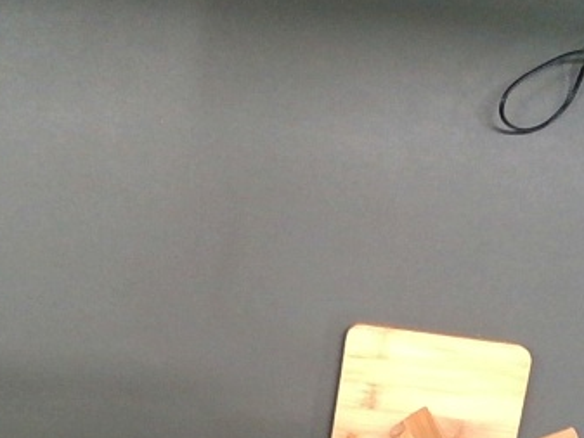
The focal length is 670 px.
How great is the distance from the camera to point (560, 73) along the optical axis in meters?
0.574

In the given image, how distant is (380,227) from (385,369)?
0.123 meters

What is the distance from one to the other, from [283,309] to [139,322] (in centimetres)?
12.9

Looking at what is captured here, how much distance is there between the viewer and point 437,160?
22.76 inches

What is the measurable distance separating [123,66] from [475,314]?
36.9 centimetres

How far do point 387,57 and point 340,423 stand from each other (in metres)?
0.314

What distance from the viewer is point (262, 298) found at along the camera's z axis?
0.585 meters

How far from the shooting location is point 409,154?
0.579 metres

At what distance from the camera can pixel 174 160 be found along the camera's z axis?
1.917 feet

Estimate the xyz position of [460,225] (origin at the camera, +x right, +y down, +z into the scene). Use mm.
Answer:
(144, 7, 579)

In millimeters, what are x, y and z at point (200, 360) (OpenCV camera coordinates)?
(-82, 127, 588)

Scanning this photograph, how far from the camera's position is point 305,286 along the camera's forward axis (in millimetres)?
584

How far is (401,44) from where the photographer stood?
576 millimetres

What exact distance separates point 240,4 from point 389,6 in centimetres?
12.3

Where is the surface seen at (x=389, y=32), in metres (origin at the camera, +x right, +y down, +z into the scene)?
(0.080, -0.153, 0.577)

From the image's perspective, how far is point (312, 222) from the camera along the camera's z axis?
1.911 ft

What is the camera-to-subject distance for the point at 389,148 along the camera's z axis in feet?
1.899

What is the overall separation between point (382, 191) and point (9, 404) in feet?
1.270
